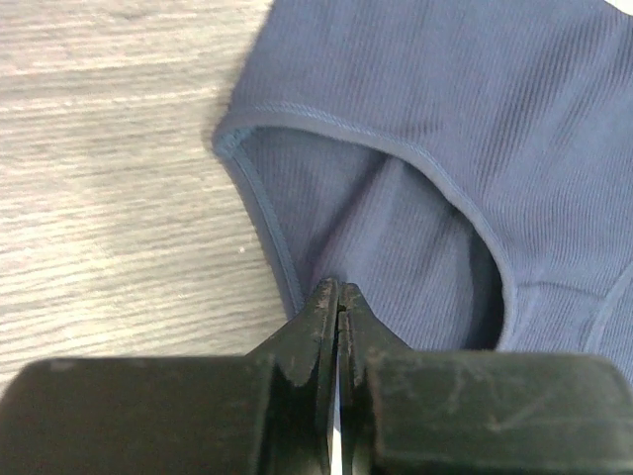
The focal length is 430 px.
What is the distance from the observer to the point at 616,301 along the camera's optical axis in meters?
0.188

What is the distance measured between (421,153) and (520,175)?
4.7 centimetres

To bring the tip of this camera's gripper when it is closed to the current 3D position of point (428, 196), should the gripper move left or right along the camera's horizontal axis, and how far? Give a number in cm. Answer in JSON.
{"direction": "right", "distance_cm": 3.5}

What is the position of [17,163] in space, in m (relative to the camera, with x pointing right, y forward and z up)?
(-0.093, 0.138, 0.023)

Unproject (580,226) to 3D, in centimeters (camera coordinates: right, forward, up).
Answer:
(11.3, 17.5, 0.5)

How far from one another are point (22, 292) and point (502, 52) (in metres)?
0.190

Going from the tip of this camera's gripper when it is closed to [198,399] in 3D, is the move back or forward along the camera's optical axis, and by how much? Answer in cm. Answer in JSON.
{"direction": "back", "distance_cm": 11.6}

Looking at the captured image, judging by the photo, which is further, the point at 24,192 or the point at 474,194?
the point at 474,194

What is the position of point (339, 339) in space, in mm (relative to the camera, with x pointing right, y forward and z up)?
(5, 93, -22)

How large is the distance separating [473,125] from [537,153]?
0.030 m

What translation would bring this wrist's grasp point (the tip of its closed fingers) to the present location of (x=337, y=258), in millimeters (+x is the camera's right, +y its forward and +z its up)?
(1, 1, 11)

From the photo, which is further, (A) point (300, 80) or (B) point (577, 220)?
(B) point (577, 220)

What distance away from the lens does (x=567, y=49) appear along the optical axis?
16.0 centimetres

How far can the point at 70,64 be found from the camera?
5.38 inches

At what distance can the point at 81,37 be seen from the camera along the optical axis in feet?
0.446

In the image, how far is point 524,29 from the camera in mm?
159

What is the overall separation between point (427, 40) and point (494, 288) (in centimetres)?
10.0

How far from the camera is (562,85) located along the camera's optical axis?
0.160 meters

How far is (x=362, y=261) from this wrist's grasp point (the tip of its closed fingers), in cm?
1.5

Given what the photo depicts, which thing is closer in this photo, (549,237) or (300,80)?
(300,80)

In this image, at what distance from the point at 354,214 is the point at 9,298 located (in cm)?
11.7

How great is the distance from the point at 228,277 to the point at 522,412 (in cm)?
13.4

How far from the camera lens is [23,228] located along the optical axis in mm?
142

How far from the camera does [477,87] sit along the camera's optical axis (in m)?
0.159

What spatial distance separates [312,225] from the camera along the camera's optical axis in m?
0.153
